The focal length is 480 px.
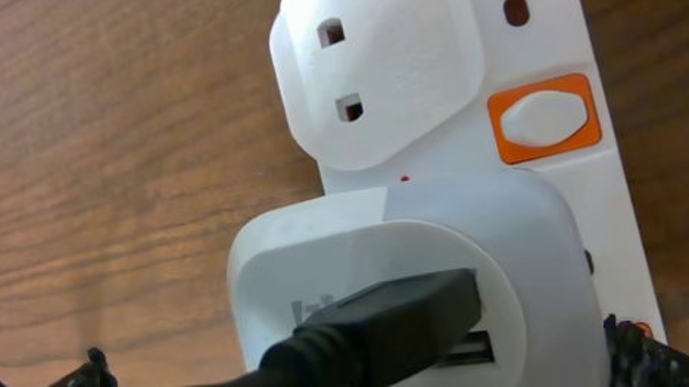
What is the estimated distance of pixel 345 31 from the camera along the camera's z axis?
0.111 m

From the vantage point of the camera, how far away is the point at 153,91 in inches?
6.60

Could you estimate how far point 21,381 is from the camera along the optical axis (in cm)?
20.3

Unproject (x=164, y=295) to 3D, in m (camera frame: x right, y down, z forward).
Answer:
(-0.065, 0.037, 0.171)

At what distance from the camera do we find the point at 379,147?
0.363 ft

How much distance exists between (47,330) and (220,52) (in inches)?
5.44

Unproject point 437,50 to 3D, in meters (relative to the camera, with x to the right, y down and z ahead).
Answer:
(0.020, -0.030, 0.104)

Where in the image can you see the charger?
[521, 261]

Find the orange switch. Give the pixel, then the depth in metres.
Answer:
[543, 118], 0.102 metres

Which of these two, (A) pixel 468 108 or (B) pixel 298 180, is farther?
(B) pixel 298 180

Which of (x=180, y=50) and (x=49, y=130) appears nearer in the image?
(x=180, y=50)

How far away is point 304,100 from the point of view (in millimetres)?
114

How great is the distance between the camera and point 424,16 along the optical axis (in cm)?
10.4

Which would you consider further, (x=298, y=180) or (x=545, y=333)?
(x=298, y=180)

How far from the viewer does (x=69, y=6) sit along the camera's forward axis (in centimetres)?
18.0

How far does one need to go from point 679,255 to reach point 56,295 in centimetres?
21.4

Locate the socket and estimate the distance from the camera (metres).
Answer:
(543, 40), 0.102 metres

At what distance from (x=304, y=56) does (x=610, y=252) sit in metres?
0.081

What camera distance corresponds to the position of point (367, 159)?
0.367 ft
